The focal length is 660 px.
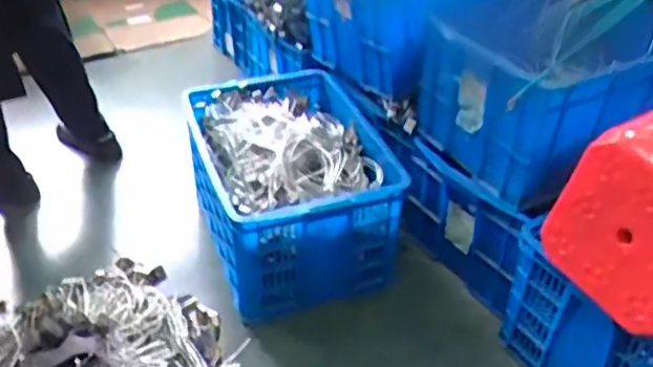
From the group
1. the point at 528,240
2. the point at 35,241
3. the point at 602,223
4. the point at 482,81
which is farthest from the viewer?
the point at 35,241

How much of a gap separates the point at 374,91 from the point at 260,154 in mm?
309

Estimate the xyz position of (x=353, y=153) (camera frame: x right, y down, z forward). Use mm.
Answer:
(60, -67, 1488)

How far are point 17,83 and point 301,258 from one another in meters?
0.88

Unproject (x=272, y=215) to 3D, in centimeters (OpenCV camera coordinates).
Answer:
(-10.9, 6.5, 133.7)

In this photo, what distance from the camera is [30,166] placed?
6.025ft

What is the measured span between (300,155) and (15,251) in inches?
34.98

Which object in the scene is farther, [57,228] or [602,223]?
[57,228]

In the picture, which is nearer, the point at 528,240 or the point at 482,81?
the point at 528,240

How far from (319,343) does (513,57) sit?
0.78 m

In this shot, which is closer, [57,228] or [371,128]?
[371,128]

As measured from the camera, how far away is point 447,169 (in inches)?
55.72

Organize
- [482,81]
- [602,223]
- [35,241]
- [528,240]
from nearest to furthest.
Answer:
[602,223], [528,240], [482,81], [35,241]

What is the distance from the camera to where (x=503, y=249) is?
131.7 centimetres

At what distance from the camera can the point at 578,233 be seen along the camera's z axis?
3.475ft

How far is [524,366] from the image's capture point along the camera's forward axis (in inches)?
52.93

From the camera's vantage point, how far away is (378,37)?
1.68m

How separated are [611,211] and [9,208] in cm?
150.4

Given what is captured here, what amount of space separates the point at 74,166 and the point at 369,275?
964mm

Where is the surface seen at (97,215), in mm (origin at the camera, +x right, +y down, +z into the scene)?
(-657, 92, 1893)

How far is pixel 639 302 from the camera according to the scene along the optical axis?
101.1 centimetres

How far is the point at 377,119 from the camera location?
5.164ft

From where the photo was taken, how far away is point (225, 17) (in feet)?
7.68
